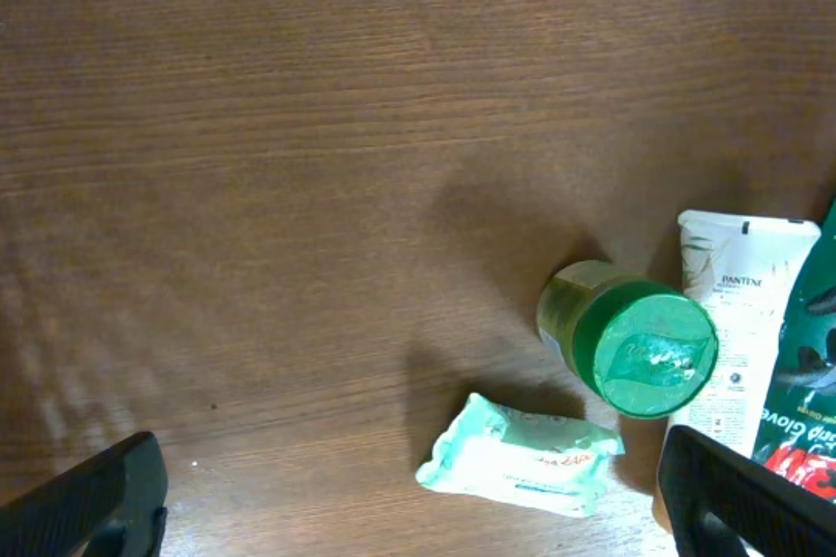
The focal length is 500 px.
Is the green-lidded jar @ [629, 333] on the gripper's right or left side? right
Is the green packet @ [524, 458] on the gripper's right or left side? right
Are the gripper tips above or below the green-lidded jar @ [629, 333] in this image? below
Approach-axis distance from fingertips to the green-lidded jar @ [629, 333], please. about 13.3cm
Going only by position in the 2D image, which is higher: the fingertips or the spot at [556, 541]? the fingertips
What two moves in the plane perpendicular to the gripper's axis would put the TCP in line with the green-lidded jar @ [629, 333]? 10.2cm right, 5.6cm down
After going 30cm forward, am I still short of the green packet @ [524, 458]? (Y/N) N
